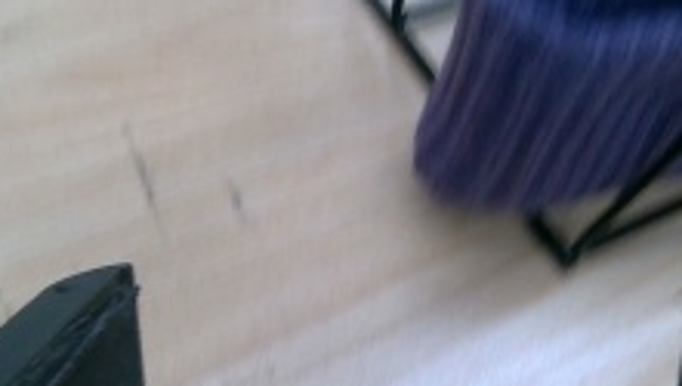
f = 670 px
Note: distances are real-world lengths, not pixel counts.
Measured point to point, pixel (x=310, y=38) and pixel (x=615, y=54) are 11cm apart.
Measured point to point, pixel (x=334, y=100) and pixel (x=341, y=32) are 3cm apart.
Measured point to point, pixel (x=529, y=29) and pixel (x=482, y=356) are 8cm apart.
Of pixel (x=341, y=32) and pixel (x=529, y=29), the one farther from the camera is pixel (x=341, y=32).
